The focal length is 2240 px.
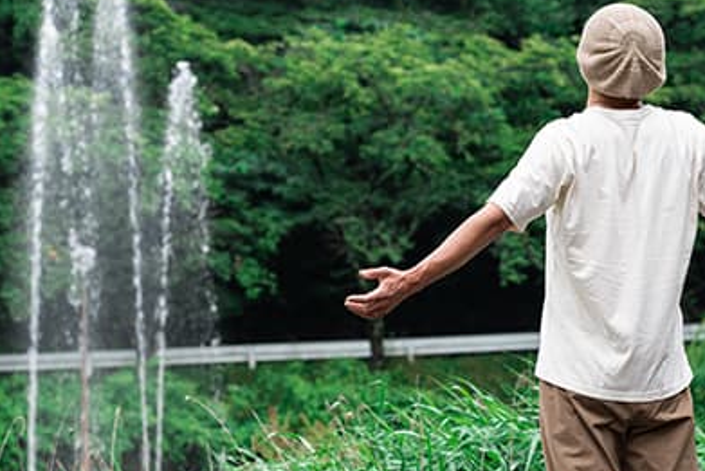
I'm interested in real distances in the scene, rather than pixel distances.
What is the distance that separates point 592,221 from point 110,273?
73.2 feet

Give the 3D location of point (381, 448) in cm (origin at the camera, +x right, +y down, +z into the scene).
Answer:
(10, 70, 739)

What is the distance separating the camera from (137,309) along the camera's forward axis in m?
25.5

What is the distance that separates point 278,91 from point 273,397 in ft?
13.1

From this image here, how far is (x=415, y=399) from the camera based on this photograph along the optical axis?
7.79m

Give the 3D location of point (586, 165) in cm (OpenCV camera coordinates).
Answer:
(45, -13, 429)

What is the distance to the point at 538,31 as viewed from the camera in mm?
31619

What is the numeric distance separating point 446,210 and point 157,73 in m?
5.06

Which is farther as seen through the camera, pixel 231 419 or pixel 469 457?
pixel 231 419

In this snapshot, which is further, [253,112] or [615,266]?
[253,112]

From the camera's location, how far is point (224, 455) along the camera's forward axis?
25.4ft

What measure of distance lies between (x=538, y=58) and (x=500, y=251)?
2557 millimetres

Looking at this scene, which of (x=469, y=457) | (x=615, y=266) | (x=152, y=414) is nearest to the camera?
(x=615, y=266)

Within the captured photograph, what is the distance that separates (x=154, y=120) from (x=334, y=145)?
7.81 feet

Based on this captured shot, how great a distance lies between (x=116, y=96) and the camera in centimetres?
2716

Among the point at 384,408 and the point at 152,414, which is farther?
the point at 152,414

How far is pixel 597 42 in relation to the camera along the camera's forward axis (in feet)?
14.2

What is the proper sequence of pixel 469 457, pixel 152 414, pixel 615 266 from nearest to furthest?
pixel 615 266, pixel 469 457, pixel 152 414

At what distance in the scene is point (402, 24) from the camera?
96.0 feet

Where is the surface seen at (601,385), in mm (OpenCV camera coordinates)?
(471, 284, 4262)

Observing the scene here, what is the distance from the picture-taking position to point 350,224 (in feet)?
93.5

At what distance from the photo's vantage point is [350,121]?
92.8 feet

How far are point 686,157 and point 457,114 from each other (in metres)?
24.0
